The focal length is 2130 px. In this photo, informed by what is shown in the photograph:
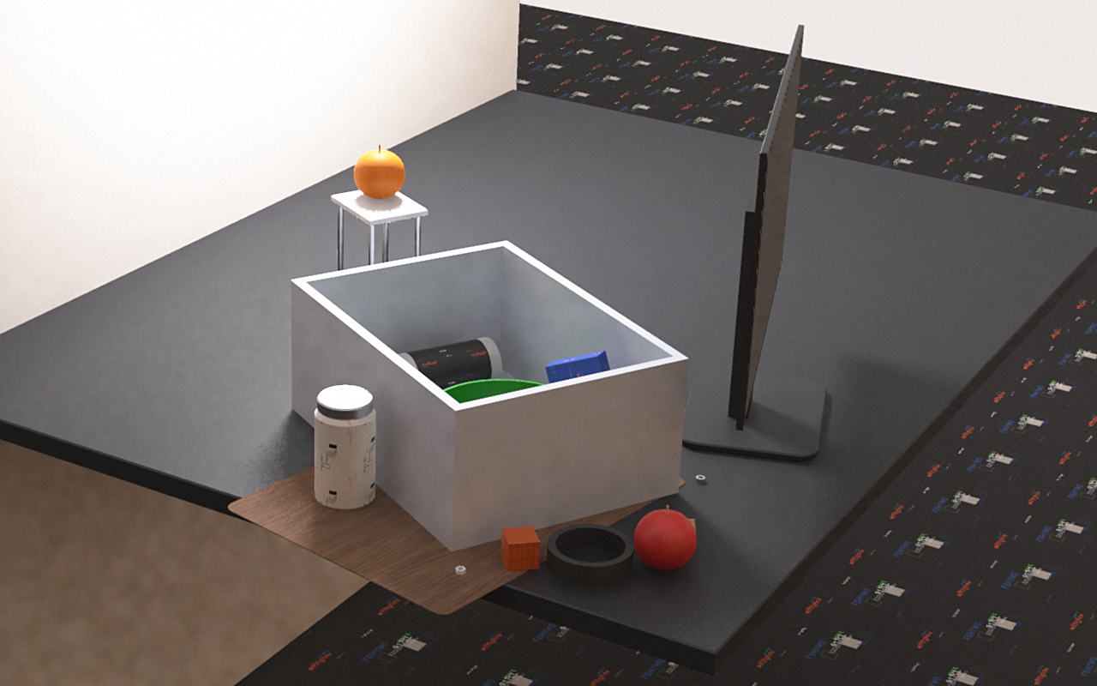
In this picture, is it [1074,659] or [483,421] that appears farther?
[1074,659]

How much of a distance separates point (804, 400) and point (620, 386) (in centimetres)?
40.9

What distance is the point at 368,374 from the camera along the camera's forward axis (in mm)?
2413

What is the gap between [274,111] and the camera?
3.218m

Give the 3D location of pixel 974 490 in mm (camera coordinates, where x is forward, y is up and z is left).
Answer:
(4252, -293, -850)

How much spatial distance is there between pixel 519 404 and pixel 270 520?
0.314 m

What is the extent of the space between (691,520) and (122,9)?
108.9 cm

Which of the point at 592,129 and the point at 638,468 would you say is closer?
the point at 638,468

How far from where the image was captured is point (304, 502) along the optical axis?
7.871 ft

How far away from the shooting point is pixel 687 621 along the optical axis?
2.204m

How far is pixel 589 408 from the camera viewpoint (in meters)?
2.341

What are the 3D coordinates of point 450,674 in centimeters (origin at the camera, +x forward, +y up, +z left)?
(355.9, -55.3, 16.4)

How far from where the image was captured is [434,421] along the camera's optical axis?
229.1 centimetres

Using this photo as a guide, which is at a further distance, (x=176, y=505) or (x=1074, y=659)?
(x=1074, y=659)

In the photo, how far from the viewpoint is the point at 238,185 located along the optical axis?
3.181 meters

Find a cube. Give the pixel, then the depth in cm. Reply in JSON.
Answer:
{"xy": [520, 548], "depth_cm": 227.0}

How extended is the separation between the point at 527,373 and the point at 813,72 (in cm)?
437.5

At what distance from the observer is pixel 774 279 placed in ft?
8.798
